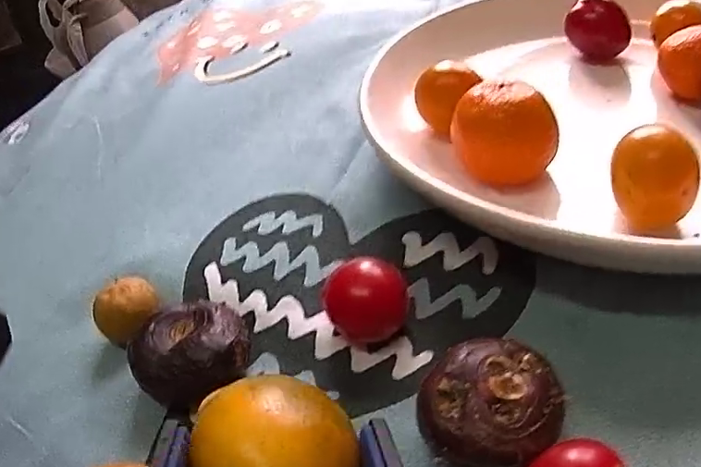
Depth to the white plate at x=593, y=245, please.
Approximately 151 millimetres.

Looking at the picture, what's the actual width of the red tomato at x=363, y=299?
I'd put it at 29 millimetres.

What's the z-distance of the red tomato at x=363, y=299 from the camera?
Depth: 188 millimetres.

